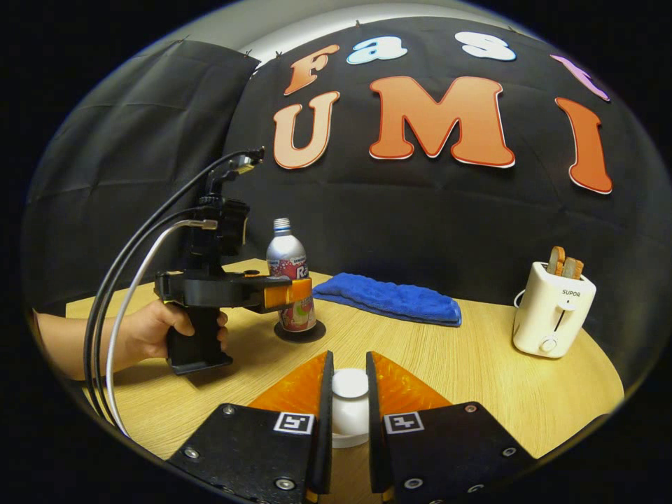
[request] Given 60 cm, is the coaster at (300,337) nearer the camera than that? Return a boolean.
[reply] True
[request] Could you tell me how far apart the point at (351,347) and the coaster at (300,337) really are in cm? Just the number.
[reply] 9.1
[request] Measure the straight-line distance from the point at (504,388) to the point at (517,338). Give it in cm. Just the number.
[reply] 13.5
